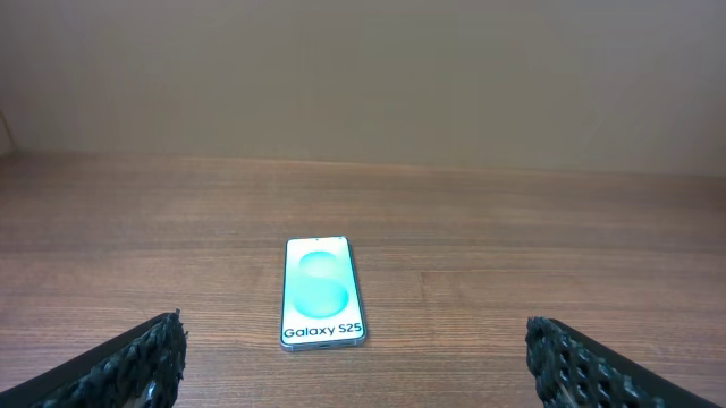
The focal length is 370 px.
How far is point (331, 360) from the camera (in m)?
0.29
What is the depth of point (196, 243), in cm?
41.6
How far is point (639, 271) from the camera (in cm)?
40.6
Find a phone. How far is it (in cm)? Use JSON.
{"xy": [321, 324], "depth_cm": 30.8}
